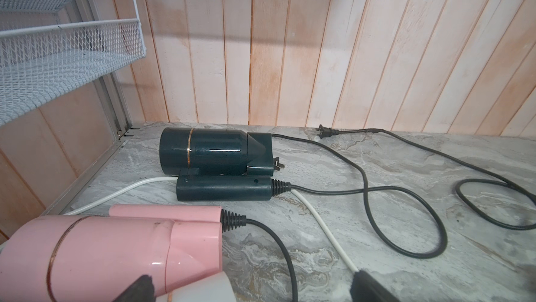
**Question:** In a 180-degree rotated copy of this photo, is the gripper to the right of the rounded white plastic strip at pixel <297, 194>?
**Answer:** yes

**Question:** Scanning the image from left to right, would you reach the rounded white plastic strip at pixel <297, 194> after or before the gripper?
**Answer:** after

